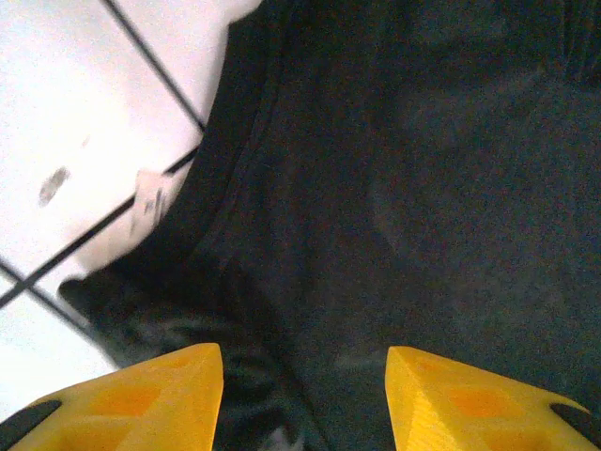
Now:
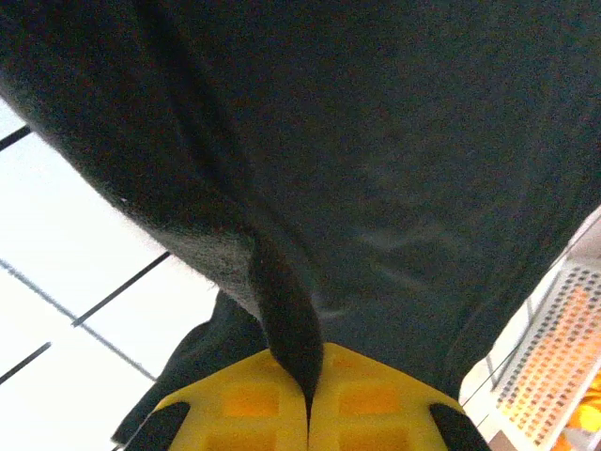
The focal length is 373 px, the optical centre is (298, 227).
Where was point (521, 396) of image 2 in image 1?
out of view
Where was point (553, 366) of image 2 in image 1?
out of view
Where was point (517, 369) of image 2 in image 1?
out of view
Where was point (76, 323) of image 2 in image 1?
out of view
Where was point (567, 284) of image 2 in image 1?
out of view
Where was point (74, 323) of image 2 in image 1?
out of view
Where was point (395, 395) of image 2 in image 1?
on the gripper
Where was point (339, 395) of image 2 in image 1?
on the gripper
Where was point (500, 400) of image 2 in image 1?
out of view
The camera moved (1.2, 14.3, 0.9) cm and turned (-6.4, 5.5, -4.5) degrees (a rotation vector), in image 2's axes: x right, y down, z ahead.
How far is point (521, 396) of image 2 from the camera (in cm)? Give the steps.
In image 1: out of view, so can't triangulate
Depth: about 54.2 cm
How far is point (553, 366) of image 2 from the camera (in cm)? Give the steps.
In image 1: out of view, so can't triangulate
Depth: about 51.8 cm
